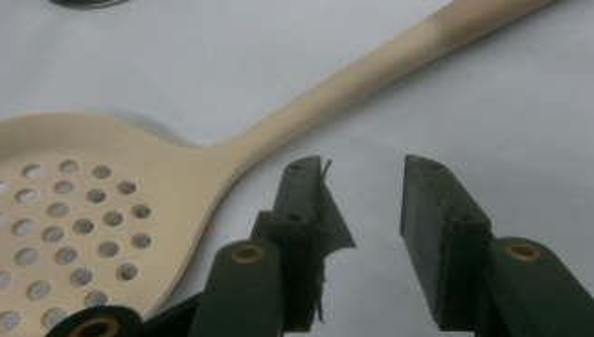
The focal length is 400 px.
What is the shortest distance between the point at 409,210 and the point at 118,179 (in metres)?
0.127

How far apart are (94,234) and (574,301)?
0.159 metres

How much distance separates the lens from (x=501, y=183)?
0.135m

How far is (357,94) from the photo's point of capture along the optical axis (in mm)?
154

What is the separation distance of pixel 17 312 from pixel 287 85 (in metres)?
0.129

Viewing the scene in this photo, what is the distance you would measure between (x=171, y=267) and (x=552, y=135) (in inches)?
5.76

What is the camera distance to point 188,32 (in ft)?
0.693

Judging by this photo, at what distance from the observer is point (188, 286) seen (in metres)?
0.161

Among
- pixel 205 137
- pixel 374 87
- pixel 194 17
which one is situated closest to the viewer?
pixel 374 87

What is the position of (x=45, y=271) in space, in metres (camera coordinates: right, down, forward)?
(-0.090, 0.037, 0.150)

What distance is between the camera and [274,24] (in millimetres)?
194

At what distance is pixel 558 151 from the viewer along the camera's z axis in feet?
0.433

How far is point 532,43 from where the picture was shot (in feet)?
0.485

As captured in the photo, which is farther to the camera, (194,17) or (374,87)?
(194,17)

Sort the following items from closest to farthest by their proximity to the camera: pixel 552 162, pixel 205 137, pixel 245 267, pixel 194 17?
pixel 245 267 < pixel 552 162 < pixel 205 137 < pixel 194 17

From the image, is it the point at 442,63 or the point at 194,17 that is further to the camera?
the point at 194,17

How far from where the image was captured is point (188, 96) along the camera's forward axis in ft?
0.642

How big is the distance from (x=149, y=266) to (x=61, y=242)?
33 mm

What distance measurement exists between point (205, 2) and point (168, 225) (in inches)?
4.81

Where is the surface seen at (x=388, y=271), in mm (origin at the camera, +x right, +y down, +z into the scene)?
(32, 36, 138)

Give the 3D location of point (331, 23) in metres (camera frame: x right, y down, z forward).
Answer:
(0.016, -0.067, 0.183)

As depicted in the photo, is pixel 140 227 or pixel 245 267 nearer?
pixel 245 267

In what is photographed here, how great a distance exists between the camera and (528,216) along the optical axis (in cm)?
12.9
